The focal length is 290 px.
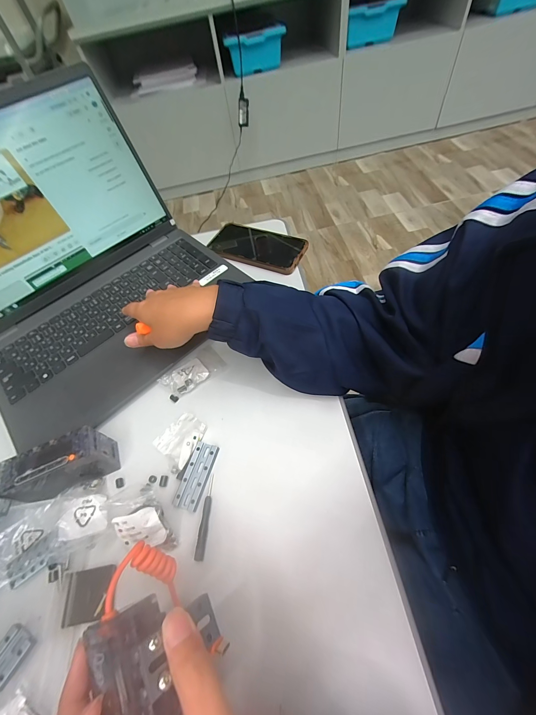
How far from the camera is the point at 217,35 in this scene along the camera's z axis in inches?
50.65

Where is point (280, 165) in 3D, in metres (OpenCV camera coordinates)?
(0.072, -1.103, 1.690)

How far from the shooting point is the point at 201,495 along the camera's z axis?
28.9 cm

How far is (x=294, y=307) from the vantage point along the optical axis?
0.297 metres

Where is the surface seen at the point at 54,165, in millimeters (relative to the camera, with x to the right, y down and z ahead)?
(-292, -262, 402)

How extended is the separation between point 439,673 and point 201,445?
362 mm

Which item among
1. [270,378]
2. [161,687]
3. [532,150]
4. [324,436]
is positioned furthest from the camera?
[532,150]

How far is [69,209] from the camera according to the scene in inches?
16.86

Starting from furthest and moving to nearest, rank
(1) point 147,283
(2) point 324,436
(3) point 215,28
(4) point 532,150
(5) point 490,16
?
(4) point 532,150
(5) point 490,16
(3) point 215,28
(1) point 147,283
(2) point 324,436

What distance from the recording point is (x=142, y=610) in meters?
0.166

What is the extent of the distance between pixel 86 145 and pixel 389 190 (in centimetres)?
153.7

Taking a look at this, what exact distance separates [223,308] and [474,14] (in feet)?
7.613

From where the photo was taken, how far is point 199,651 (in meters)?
0.153

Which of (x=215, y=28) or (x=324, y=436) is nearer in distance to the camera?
(x=324, y=436)

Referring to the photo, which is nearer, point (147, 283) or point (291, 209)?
point (147, 283)

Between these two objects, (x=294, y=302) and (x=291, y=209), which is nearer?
(x=294, y=302)

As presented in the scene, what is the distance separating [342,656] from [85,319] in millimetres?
471

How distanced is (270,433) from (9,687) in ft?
0.916

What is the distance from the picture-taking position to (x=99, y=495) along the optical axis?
0.299 meters

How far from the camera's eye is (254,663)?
0.224 m

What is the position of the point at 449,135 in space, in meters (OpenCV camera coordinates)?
(1.066, -1.300, 1.726)

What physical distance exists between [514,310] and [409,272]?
5.44 inches

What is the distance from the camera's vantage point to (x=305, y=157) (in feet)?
5.475
